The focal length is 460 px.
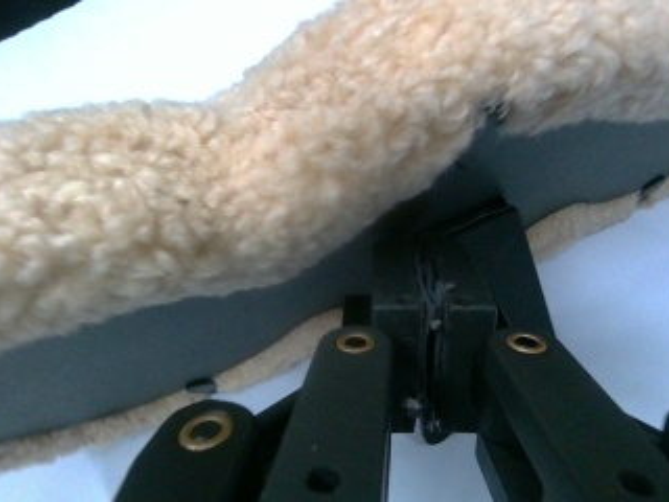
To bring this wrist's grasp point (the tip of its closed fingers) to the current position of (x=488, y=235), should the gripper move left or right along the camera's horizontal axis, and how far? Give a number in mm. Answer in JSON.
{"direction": "right", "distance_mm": 23}

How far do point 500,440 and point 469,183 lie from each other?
2.15 inches

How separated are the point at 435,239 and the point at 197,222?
0.167ft

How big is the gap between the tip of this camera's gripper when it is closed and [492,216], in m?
0.032

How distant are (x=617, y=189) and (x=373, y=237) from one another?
0.388ft

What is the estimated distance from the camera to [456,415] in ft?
0.265

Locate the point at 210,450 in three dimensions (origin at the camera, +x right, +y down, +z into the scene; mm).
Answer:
(-15, 24, 56)

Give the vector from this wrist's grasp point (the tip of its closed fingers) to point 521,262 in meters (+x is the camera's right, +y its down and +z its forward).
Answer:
(0.034, -0.003, 0.011)

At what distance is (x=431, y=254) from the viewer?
3.66 inches

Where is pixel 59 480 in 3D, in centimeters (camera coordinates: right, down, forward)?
(-9.3, 7.8, 16.1)

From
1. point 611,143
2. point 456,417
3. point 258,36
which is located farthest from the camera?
point 258,36

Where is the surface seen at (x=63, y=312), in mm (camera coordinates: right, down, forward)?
(-42, 10, 75)

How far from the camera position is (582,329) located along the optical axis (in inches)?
6.01

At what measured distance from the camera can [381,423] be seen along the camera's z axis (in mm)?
57

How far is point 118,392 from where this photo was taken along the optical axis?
0.133m

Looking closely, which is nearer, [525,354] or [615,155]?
[525,354]

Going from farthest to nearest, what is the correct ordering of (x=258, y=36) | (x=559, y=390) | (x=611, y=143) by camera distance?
(x=258, y=36) > (x=611, y=143) > (x=559, y=390)

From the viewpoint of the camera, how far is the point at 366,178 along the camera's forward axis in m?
0.077

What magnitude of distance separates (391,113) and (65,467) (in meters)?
0.167

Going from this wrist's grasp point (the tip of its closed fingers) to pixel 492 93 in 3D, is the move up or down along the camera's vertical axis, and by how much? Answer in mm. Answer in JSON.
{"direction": "up", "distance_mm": 31}

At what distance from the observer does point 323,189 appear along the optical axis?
0.077 meters

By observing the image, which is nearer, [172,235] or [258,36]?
[172,235]

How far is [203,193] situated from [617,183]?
152 mm

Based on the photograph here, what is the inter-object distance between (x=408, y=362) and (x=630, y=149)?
10.8cm

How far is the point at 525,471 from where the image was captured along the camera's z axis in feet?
0.217

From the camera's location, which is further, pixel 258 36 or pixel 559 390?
pixel 258 36

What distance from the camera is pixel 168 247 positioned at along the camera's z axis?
0.247 ft
